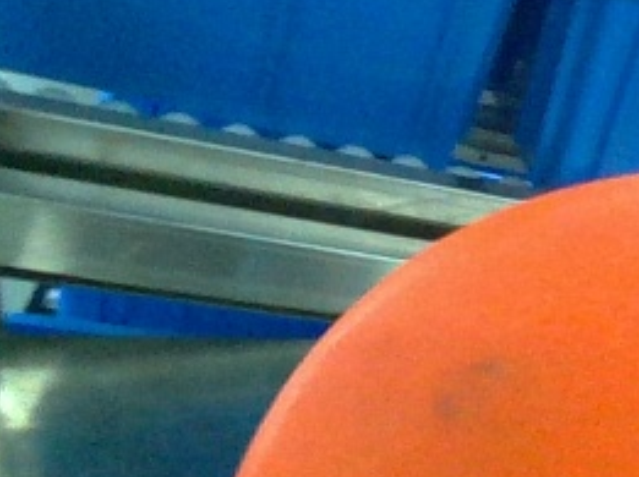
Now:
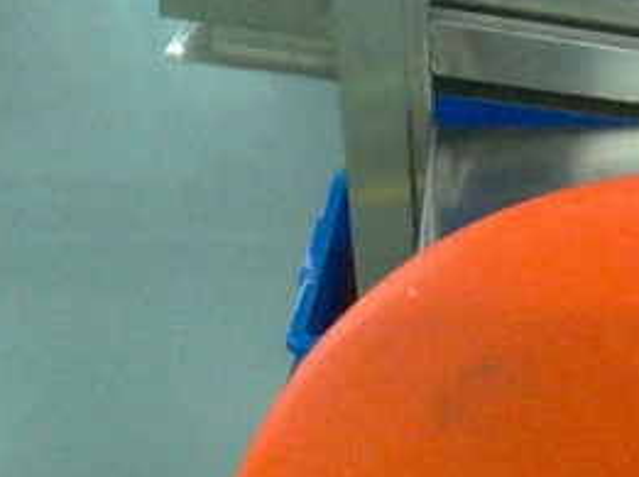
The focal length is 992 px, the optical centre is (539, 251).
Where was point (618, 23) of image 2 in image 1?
[262, 194]
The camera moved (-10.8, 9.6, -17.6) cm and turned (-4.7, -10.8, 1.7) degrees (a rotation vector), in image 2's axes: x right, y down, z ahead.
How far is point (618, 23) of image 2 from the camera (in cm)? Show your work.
Same point in image 1: (262, 194)
Lens distortion: small
With the camera's turn undone = (262, 194) rotated by (4.7, 10.8, -1.7) degrees = (452, 120)
Shift in x = 452 - 618 = -166 px
Pixels from centre = 452 - 539 = -87 px
Depth = (focal length * move right - pixels from centre * move ahead) / shift = (992 * (-10.8) - (-87) * (-17.6)) / (-166) = (-10713.6 - 1531.2) / (-166) = -12244.8 / (-166) = 73.8 cm
